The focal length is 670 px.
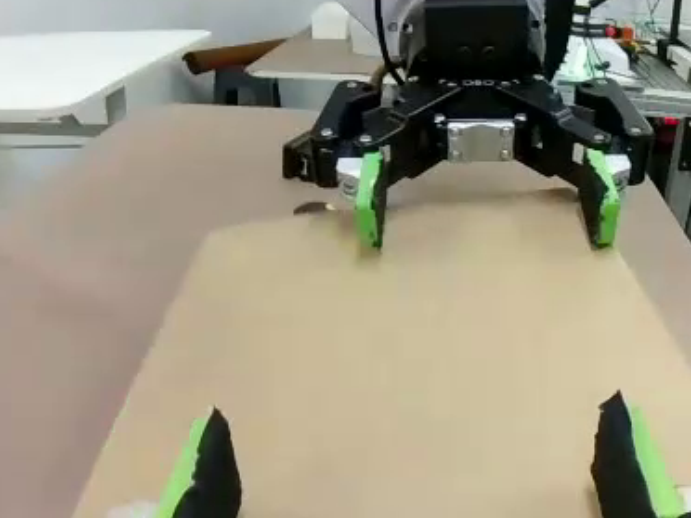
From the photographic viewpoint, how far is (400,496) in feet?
0.509

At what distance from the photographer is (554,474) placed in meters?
0.156

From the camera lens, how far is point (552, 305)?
235 mm

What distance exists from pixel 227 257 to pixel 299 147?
0.324 m

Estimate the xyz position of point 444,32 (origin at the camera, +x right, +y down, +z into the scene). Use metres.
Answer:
(0.049, -0.111, 0.316)

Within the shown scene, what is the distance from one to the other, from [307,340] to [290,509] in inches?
3.25

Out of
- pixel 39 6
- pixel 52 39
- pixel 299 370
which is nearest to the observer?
pixel 299 370

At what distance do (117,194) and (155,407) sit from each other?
1.337 feet

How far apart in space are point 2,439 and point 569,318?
0.278m

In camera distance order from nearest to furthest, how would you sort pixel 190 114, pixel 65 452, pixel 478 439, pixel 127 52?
pixel 478 439, pixel 65 452, pixel 190 114, pixel 127 52

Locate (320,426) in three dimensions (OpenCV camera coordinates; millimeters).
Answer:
(-7, 48, 191)

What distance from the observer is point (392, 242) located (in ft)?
0.955

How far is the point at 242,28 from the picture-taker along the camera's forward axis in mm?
3090

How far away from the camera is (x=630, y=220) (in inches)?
21.14

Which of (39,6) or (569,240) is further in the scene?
(39,6)

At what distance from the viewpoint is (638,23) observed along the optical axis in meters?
2.050

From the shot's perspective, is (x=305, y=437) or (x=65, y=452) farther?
(x=65, y=452)

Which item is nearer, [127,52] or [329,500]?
[329,500]

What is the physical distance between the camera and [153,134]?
2.323 feet

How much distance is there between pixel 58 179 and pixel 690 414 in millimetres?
581

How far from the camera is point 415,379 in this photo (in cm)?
20.8

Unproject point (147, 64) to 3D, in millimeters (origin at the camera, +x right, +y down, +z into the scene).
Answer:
(-324, -314, 1034)

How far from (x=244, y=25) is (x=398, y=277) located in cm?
307.9
